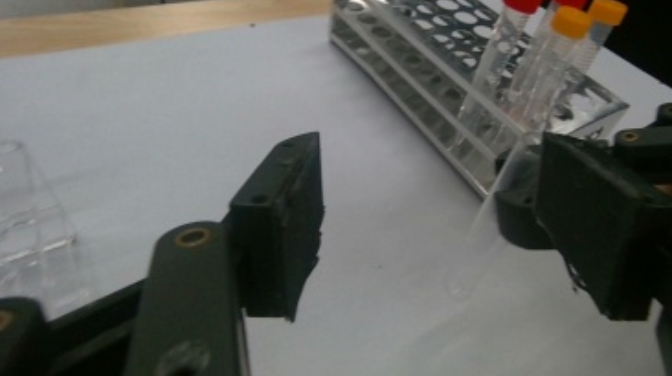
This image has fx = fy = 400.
Query: Any idea how wide the orange cap at (571, 22) is, in inches? Tell me briefly.
Result: 0.8 inches or so.
Query: Find the distance between the orange cap at (571, 22) and the camera. Use inches. Tell me briefly.
Result: 8.8 inches or so.
